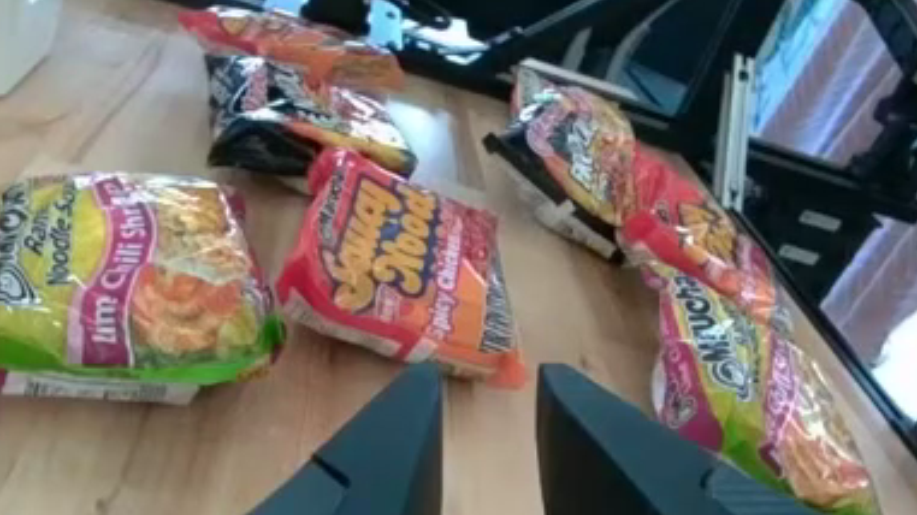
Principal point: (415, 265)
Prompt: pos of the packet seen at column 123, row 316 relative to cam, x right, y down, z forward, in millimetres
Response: (-103, 18, 274)

